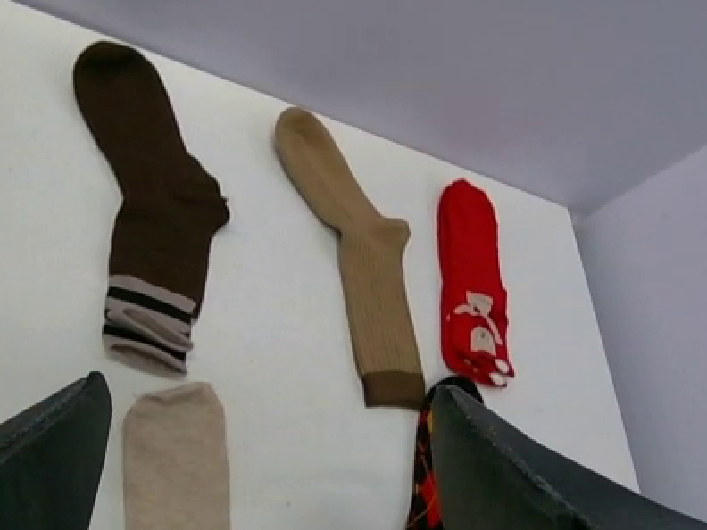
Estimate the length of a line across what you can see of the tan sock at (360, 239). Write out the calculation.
Real size ≈ 30.6 cm
Edges: (317, 117), (419, 407)
Size in the image = √((419 - 317)² + (407 - 117)²) = 307 px
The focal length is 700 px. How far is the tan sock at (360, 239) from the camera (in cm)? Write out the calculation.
Depth = focal length × real size / size in the image = 700 × 30.6 / 307 = 69.8 cm
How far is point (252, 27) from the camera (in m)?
0.643
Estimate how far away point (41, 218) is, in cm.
53.5
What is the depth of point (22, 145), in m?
0.550
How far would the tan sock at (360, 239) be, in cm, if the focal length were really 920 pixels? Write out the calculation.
Depth = focal length × real size / size in the image = 920 × 30.6 / 307 = 91.7 cm
